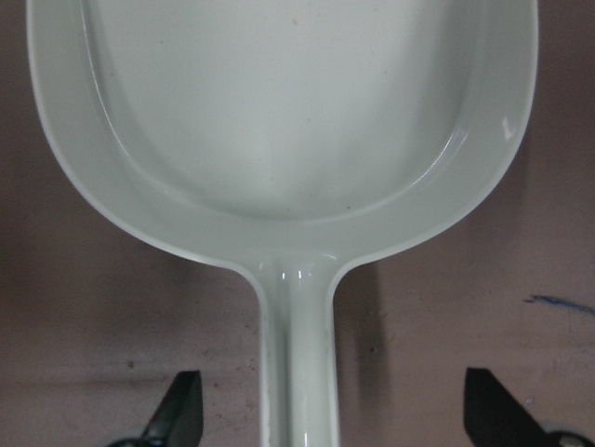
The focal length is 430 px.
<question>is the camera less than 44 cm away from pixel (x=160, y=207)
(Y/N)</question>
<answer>Y</answer>
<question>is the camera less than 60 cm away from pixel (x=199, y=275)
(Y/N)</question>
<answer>Y</answer>
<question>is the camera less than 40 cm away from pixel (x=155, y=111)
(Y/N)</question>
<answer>Y</answer>
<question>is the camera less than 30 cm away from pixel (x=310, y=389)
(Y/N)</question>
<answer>Y</answer>
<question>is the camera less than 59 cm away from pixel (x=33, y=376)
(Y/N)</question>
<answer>Y</answer>
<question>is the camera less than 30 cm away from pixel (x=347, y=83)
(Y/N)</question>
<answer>Y</answer>
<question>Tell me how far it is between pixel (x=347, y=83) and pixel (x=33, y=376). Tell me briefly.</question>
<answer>Roughly 23.6 cm.</answer>
